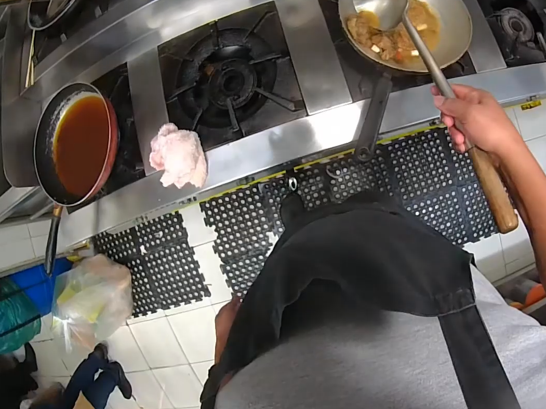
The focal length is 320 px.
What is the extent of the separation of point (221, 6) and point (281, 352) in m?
0.762

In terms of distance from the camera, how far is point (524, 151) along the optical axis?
0.966 feet

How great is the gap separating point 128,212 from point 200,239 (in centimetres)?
70.9

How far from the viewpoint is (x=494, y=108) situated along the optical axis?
31.6cm

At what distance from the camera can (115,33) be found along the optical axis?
70.1cm

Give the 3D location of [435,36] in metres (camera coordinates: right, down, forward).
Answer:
(0.336, -0.376, 0.562)

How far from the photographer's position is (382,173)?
52.96 inches

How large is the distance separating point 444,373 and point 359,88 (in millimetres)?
582

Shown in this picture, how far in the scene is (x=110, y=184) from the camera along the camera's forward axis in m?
0.709

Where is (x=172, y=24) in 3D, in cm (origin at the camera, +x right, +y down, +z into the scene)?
(-28.2, -44.1, 69.3)

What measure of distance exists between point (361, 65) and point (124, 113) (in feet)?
1.840

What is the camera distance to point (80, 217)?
0.762 meters

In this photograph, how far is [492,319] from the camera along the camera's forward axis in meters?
0.176

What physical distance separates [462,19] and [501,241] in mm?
1248

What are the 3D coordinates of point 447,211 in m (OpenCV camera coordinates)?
(0.797, 0.036, 1.311)

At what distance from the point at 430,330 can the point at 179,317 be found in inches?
60.88

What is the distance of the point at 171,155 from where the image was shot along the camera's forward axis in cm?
63.0

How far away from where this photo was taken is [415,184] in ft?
4.372
